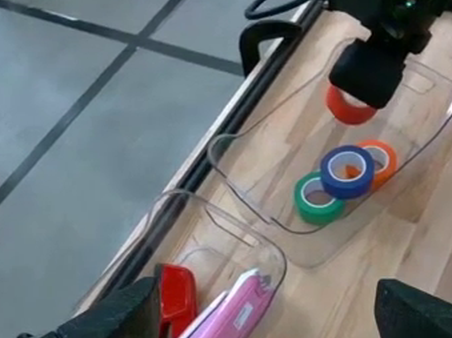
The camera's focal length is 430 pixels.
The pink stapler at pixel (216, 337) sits 29.2 cm from the gripper's fingertips.
